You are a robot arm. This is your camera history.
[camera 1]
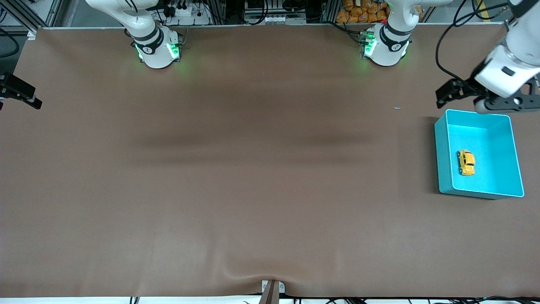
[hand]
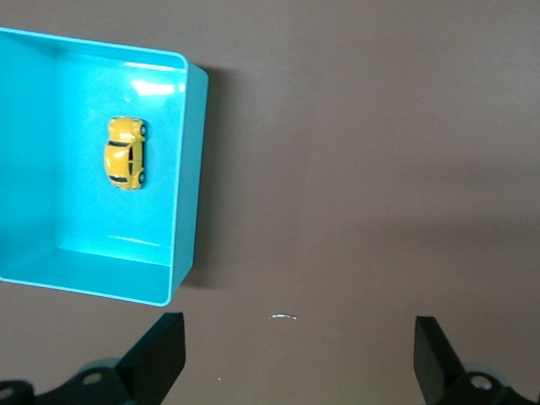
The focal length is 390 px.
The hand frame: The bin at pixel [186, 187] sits 510mm from the camera.
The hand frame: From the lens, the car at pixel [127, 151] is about 543mm away.
